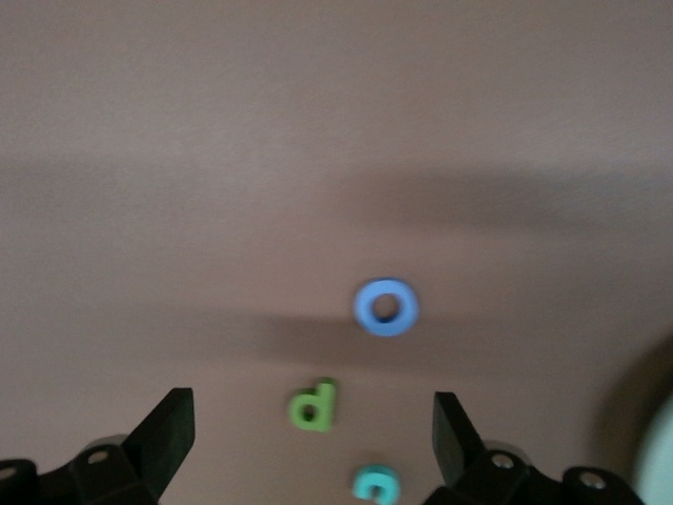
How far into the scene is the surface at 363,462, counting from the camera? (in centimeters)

25.9

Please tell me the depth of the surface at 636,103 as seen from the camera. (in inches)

8.2

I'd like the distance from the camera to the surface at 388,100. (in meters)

0.216

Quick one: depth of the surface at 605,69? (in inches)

8.1

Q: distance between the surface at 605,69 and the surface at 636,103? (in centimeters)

2.4

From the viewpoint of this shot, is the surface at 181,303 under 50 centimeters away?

yes

